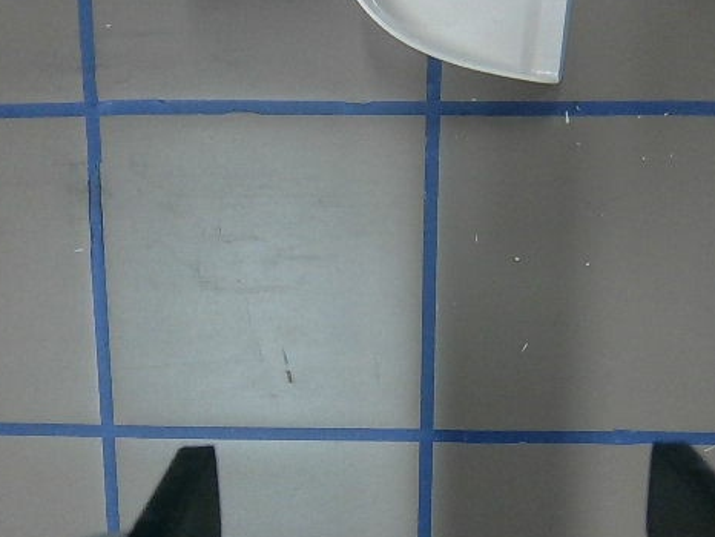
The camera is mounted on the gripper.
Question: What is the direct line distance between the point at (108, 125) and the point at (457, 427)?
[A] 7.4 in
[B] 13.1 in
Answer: [B]

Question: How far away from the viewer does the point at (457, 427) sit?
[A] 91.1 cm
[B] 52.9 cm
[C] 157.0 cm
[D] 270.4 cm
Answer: [B]

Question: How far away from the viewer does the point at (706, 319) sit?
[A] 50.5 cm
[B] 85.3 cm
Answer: [A]

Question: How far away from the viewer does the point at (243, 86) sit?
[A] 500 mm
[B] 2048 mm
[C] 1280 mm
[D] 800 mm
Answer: [A]

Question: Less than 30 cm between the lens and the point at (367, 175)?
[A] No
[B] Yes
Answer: [A]

